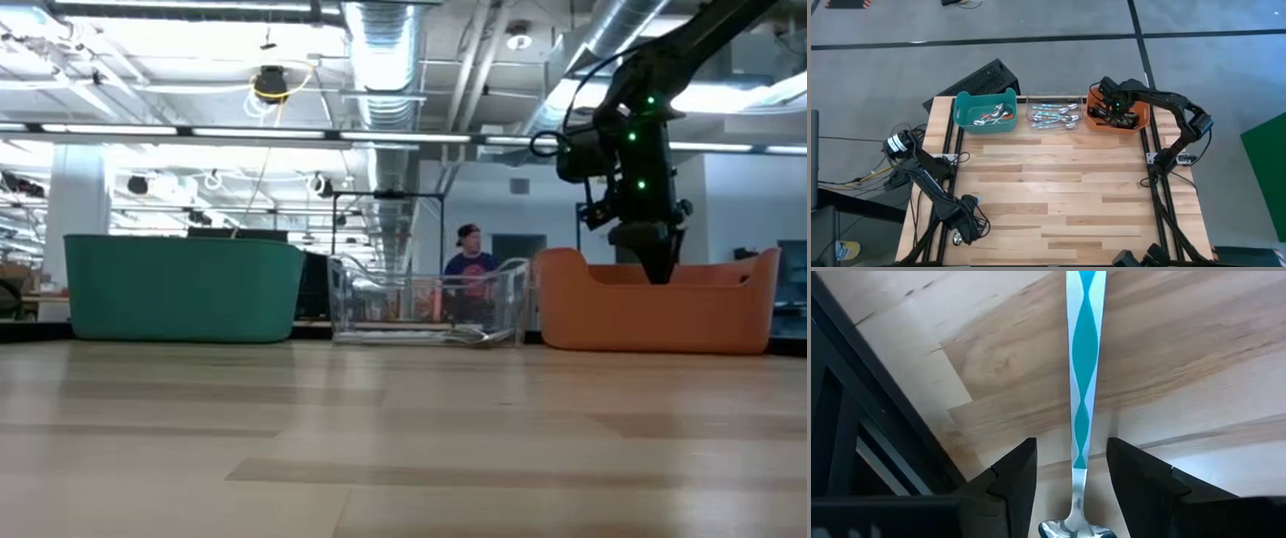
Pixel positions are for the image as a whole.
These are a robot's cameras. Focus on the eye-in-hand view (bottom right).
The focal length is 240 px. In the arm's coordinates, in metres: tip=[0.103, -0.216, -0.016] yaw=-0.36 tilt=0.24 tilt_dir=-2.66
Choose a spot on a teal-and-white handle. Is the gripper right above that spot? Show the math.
Teal-and-white handle: pixel (1082, 367)
Where the gripper would land: (1072, 449)
Gap right in the picture ≈ 0.002 m
Gap up in the picture ≈ 0.043 m
Picture right, in the arm's axes = (cos(yaw), sin(yaw)) = (cos(-0.36), sin(-0.36)) = (0.936, -0.352)
Picture up, in the arm's axes = (-sin(yaw), cos(yaw)) = (0.352, 0.936)
Move = gap right × picture right + gap up × picture up = 0.002 × (0.936, -0.352) + 0.043 × (0.352, 0.936) = (0.017, 0.040) m
New position = tip + move = (0.103, -0.216) + (0.017, 0.040) = (0.120, -0.176) m
Distance to move = √(0.017² + 0.040²) = 0.043 m
Lined up (within 0.02 m)? 0.043 ≥ 0.02, so no
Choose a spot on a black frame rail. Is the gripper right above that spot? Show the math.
Black frame rail: pixel (878, 419)
Where the gripper would land: (1072, 449)
Gap right in the picture ≈ -0.077 m
Gap up in the picture ≈ 0.020 m
Picture right, in the arm's axes = (cos(yaw), sin(yaw)) = (cos(-0.36), sin(-0.36)) = (0.936, -0.352)
Picture up, in the arm's axes = (-sin(yaw), cos(yaw)) = (0.352, 0.936)
Move = gap right × picture right + gap up × picture up = -0.077 × (0.936, -0.352) + 0.020 × (0.352, 0.936) = (-0.065, 0.046) m
New position = tip + move = (0.103, -0.216) + (-0.065, 0.046) = (0.038, -0.170) m
Distance to move = √((-0.065)² + 0.046²) = 0.080 m
Lined up (within 0.02 m)? 0.080 ≥ 0.02, so no
